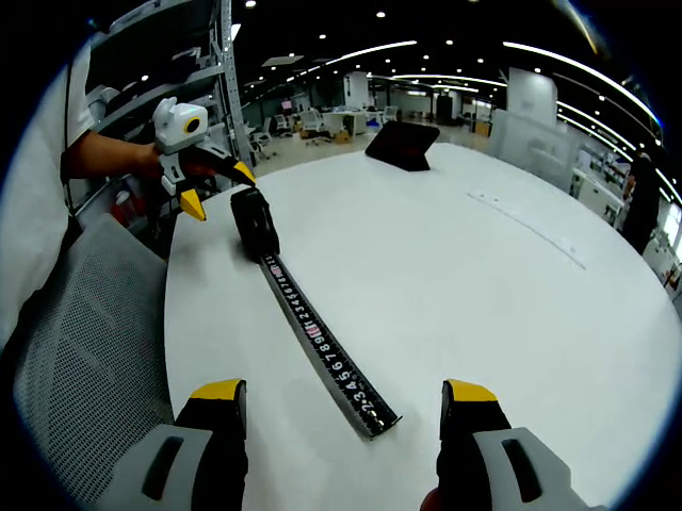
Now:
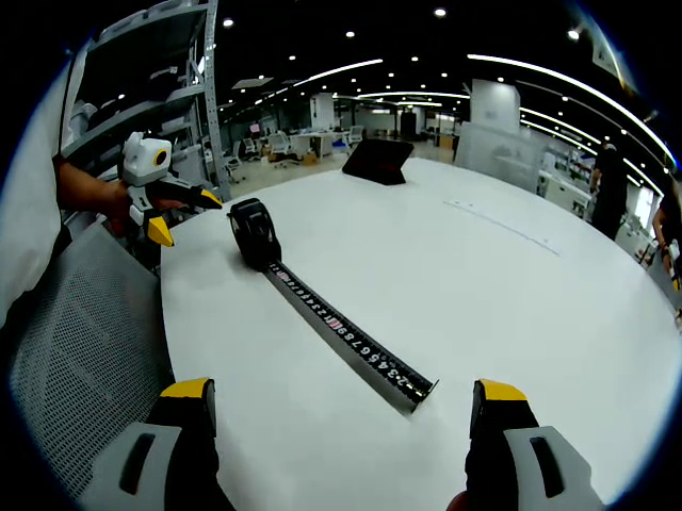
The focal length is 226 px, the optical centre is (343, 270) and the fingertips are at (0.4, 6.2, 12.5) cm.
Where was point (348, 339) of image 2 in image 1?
[323, 350]
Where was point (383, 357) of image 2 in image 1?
[353, 376]
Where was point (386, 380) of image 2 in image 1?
[349, 403]
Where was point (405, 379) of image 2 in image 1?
[371, 405]
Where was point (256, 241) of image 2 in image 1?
[253, 233]
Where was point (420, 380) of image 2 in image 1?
[385, 409]
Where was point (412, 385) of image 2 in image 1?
[377, 413]
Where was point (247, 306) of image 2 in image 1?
[239, 300]
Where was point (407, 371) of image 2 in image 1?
[375, 396]
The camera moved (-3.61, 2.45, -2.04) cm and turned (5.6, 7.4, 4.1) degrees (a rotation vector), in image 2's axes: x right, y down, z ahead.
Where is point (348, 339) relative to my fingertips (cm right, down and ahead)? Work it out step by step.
Match in image 1: (323, 350)
Lens distortion: small
Without the rotation = (323, 350) rotated by (-5.6, -7.4, -4.1) degrees = (299, 380)
Shift in x = 299 − 348 = -49 px
Pixels from centre = 299 − 343 = -44 px
Depth = (focal length × move right − pixels from centre × move ahead) ÷ shift = (226 × (-3.61) − (-44) × (-2.04)) ÷ (-49) = (-815.86 − 89.76) ÷ (-49) = -905.62 ÷ (-49) = 18.5 cm
Right of the camera ≈ 0.4 cm
Down from the camera ≈ 5.8 cm
Offset = (right, down, depth) − fingertips = (0.4, 5.8, 18.5) − (0.4, 6.2, 12.5) = (0.0, -0.4, 6.0) cm
Between the fingers? no
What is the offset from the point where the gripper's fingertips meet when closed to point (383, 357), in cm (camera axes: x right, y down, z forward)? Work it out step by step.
Match in image 1: (353, 376)
Lens distortion: small
Without the rotation = (353, 376) rotated by (-5.6, -7.4, -4.1) degrees = (332, 404)
Shift in x = 332 − 383 = -51 px
Pixels from centre = 332 − 343 = -11 px
Depth = (focal length × move right − pixels from centre × move ahead) ÷ shift = (226 × (-3.61) − (-11) × (-2.04)) ÷ (-51) = (-815.86 − 22.44) ÷ (-51) = -838.3 ÷ (-51) = 16.4 cm
Right of the camera ≈ 3.0 cm
Down from the camera ≈ 6.7 cm
Offset = (right, down, depth) − fingertips = (3.0, 6.7, 16.4) − (0.4, 6.2, 12.5) = (2.6, 0.5, 3.9) cm
Between the fingers? no
